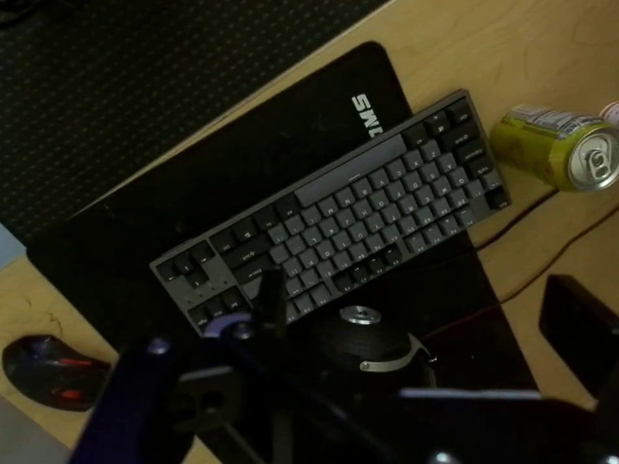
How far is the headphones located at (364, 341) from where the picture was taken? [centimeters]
Around 45.2cm.
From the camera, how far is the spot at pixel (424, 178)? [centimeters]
Somewhere near 47.5cm.
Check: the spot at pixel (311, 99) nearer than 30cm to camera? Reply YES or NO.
NO
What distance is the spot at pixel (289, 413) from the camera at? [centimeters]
Its depth is about 9.3cm.
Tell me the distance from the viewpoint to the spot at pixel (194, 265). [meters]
Close to 0.478m.
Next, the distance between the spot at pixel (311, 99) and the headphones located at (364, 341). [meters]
Roughly 0.238m.
